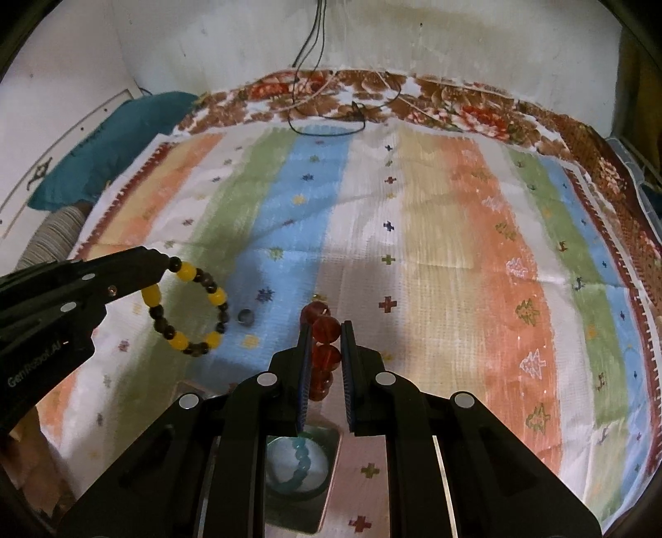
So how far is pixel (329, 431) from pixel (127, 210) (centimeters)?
The vector from pixel (329, 431) to pixel (127, 210) has a length of 58.3 centimeters.

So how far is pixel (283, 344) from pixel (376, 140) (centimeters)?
The vector from pixel (283, 344) to pixel (376, 140) has a length of 43.4 centimeters.

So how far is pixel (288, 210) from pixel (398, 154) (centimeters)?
The vector from pixel (288, 210) to pixel (398, 154) has a length of 24.0 centimeters.

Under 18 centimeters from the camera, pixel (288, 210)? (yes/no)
No.

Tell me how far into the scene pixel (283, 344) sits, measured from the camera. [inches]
Measured from the camera, pixel (283, 344) is 10.0 inches away.

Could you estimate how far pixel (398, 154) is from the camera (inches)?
The distance between the lens and pixel (398, 154) is 17.2 inches.

